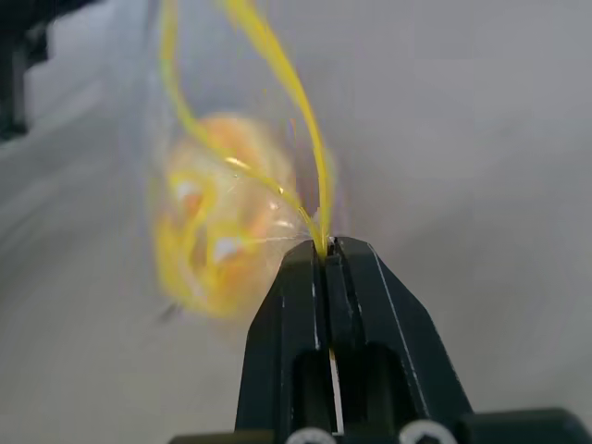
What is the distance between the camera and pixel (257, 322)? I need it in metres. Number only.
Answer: 0.068
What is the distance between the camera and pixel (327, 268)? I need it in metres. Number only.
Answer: 0.077
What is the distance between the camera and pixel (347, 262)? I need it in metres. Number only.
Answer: 0.077
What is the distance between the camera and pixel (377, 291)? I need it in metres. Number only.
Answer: 0.069
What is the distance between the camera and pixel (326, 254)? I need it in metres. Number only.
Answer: 0.087
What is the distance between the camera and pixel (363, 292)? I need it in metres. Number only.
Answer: 0.068
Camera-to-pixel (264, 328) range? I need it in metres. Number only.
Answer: 0.066
